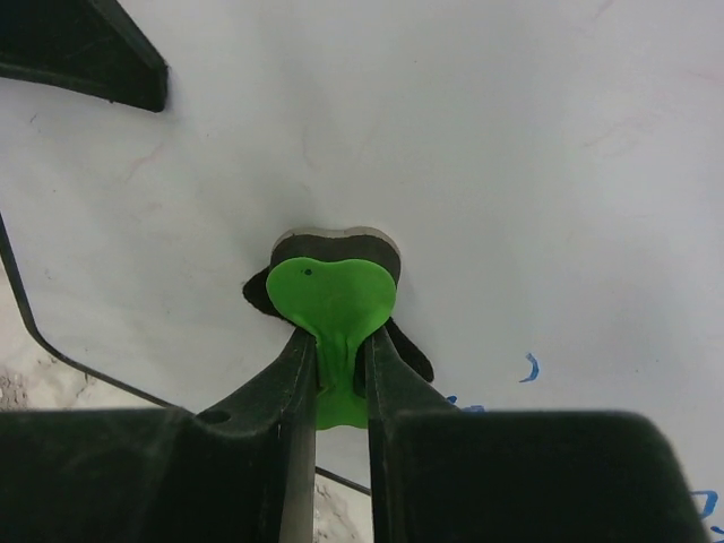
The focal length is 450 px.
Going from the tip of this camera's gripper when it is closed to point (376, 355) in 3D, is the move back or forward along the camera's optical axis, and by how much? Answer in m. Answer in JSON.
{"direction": "back", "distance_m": 0.037}

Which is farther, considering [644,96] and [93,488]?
[644,96]

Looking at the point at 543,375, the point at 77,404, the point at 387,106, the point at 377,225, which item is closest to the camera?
the point at 387,106

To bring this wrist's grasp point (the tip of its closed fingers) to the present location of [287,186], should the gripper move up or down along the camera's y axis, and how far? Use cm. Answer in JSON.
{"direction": "up", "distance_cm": 4.5}

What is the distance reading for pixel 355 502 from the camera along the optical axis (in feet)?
0.83

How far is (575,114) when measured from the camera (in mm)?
103

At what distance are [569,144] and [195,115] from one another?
9.8 cm

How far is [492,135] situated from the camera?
0.11 meters

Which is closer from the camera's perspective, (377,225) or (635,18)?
(635,18)

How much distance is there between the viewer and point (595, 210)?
0.386 feet

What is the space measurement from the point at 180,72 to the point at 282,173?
3.6 cm

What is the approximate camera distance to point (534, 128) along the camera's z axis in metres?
0.11

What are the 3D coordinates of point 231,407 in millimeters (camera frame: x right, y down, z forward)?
(-25, 25, 81)

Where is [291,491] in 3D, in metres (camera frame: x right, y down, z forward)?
(-0.013, 0.038, 0.077)

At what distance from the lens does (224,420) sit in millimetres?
73

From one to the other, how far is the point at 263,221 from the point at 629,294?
0.11m

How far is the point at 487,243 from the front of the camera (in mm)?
129

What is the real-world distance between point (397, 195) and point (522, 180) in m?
0.03

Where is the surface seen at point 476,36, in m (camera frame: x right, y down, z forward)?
(0.024, -0.052, 0.096)

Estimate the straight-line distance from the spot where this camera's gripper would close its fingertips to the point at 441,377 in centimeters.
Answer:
4.4

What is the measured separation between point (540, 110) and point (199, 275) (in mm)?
122

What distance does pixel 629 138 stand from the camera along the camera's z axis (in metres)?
0.10

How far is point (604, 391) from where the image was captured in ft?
0.52

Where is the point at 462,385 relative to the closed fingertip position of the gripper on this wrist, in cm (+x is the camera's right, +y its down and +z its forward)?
(4.3, 2.3, 2.0)

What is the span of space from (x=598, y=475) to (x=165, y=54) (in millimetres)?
126

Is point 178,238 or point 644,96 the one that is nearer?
point 644,96

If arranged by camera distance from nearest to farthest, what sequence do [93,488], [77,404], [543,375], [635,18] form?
1. [93,488]
2. [635,18]
3. [543,375]
4. [77,404]
